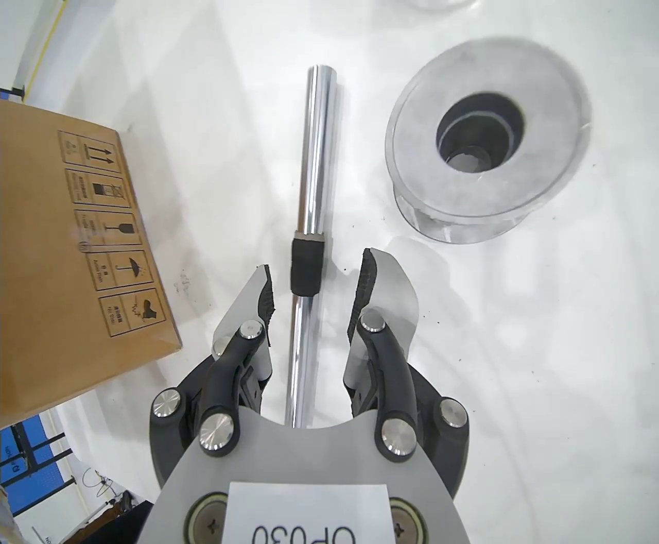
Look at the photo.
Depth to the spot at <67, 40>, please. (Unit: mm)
Around 1671 mm.
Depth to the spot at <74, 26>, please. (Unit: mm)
Around 1605 mm.
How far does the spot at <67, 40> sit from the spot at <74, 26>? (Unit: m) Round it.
approx 0.14 m
